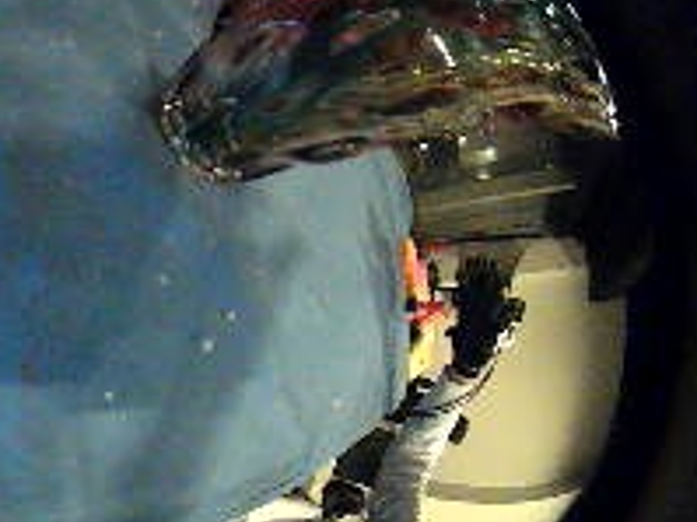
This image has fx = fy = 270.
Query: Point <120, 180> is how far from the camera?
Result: 9.7 centimetres.
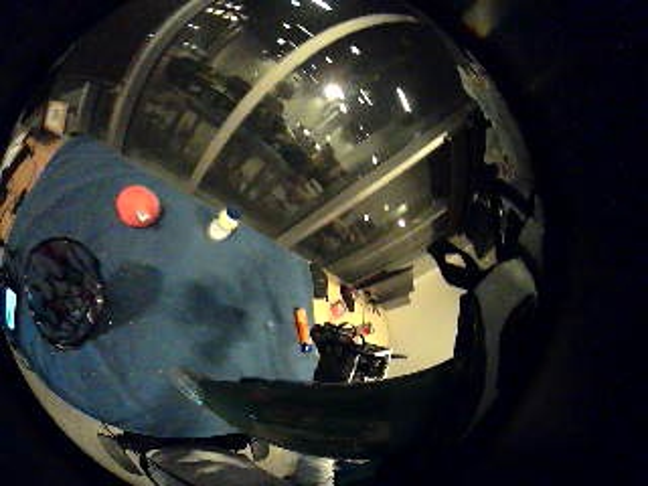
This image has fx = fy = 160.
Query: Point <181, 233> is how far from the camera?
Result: 41.2 centimetres.
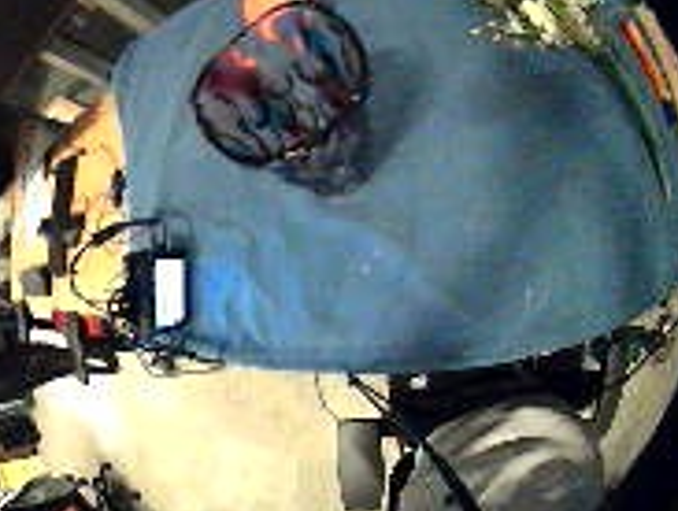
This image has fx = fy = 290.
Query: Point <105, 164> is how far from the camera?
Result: 62.4 centimetres.
